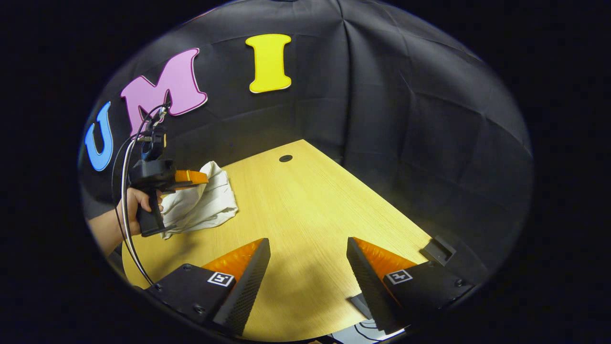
If you stretched a string from the spot at (303, 190) straight to the spot at (278, 151), how long would it be? (in centimeters)
Best guess: 32.9 centimeters.

depth from camera for the spot at (342, 210)
(in centimeters)
Somewhere near 35.8 centimeters.

Depth comparison between the spot at (278, 151) and the spot at (229, 235): which is farther?
I'd go with the spot at (278, 151).

Depth of the spot at (378, 269) from the viewer? (in centimeters)
I'd say 7.9 centimeters.

What's the depth of the spot at (368, 224) in this frame? (in centimeters)
30.8 centimeters, roughly.

Find the difference in distance from the camera, the spot at (283, 114) versus the spot at (303, 190). (in centimeters)
The gap is 17.0 centimeters.

Kindly provide the distance between the spot at (378, 269) and the spot at (229, 235). (in centimeters)
Approximately 36.9 centimeters.

